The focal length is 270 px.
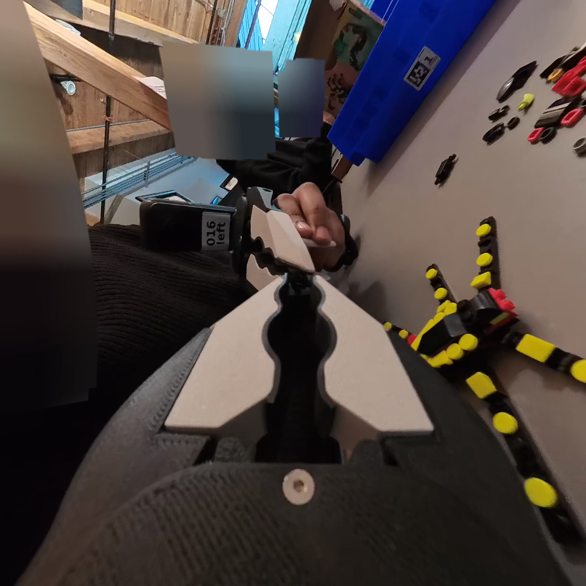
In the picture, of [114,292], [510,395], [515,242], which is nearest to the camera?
[510,395]

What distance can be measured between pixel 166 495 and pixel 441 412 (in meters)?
0.063

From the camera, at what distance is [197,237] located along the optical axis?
0.867 feet

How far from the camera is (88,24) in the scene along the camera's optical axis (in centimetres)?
264.2

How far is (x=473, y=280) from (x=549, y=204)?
53 millimetres

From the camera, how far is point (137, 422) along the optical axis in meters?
0.065

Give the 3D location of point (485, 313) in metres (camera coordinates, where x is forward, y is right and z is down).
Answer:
(0.122, 0.089, 0.010)

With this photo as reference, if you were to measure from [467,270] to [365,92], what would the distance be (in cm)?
37.1

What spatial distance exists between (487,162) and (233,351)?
23.7 cm

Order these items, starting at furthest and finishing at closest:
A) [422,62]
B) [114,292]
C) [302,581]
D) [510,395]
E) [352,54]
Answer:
[352,54], [422,62], [114,292], [510,395], [302,581]

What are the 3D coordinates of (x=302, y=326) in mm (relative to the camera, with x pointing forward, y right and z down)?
(318, 11, 41)

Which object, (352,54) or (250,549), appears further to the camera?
(352,54)

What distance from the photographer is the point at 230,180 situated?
177.8 centimetres

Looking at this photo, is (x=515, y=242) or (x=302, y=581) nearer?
(x=302, y=581)

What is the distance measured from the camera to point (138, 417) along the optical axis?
0.216 ft

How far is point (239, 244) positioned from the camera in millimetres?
248

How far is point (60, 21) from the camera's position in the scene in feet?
7.412

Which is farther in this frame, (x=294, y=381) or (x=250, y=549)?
(x=294, y=381)

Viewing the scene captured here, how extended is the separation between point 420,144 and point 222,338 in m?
0.380

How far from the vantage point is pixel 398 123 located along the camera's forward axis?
0.439 meters

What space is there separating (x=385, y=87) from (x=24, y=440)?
55.1 cm

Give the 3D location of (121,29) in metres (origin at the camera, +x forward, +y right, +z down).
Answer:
(3.084, -1.860, -2.848)

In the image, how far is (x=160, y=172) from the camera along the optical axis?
4.889 metres
